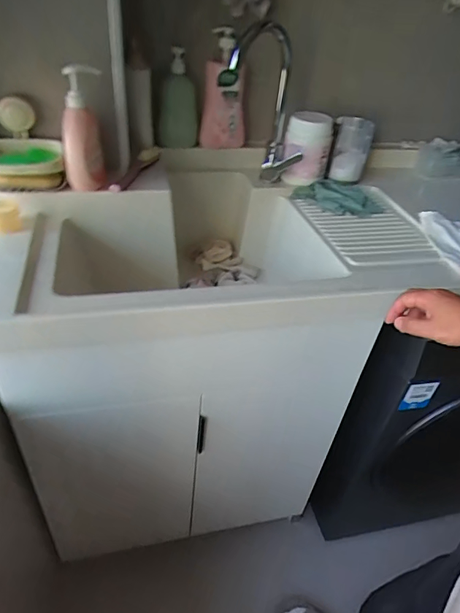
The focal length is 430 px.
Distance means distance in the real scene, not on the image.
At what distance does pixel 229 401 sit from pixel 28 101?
0.697m

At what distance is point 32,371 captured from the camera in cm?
67.6

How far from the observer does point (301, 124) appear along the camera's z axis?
1.026 meters

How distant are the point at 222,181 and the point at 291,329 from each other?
0.497 metres

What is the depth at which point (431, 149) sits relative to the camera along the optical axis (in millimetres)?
1191

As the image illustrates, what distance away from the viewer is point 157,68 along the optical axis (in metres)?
1.022

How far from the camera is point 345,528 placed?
1.316 metres

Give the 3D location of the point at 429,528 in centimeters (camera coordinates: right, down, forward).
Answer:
(63.4, 70.6, 135.0)

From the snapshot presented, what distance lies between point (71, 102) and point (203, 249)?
19.59 inches

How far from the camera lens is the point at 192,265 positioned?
3.956ft

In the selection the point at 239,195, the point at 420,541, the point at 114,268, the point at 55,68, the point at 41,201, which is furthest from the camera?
the point at 420,541

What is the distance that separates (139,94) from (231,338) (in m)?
0.653

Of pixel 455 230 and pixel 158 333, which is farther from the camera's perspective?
pixel 455 230

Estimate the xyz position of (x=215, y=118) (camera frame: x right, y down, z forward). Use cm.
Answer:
(-4.0, -49.7, 112.5)

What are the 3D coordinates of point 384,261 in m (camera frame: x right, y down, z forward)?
(0.298, -0.087, 0.820)

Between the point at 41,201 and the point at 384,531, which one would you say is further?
the point at 384,531

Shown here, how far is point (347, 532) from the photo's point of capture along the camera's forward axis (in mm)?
1318

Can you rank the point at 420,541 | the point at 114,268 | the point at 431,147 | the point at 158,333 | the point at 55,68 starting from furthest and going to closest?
the point at 420,541 > the point at 431,147 > the point at 114,268 > the point at 55,68 > the point at 158,333

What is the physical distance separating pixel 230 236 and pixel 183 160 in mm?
227

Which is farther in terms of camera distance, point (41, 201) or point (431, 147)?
point (431, 147)

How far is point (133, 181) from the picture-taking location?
95.8 cm

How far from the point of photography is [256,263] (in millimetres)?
1168

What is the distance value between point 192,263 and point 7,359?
642 mm
